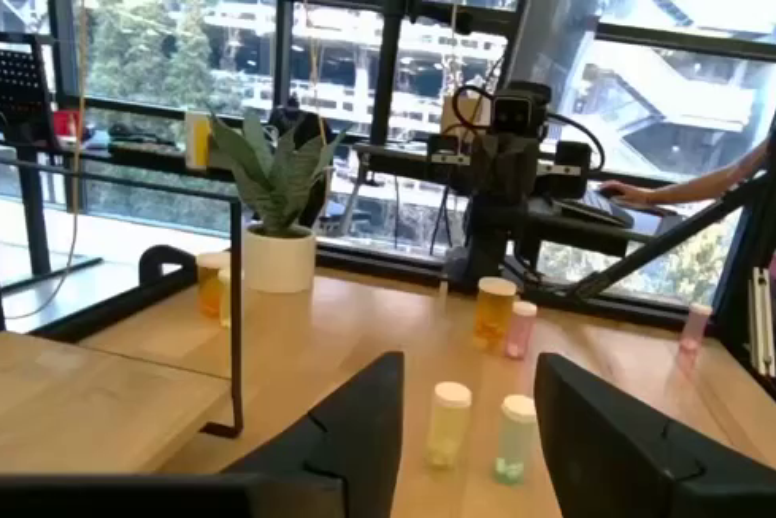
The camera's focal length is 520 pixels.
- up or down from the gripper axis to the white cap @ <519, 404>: down
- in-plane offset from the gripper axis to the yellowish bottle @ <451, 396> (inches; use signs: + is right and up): (0.3, -5.6)
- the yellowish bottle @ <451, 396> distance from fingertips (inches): 10.4
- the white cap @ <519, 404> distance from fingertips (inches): 10.7
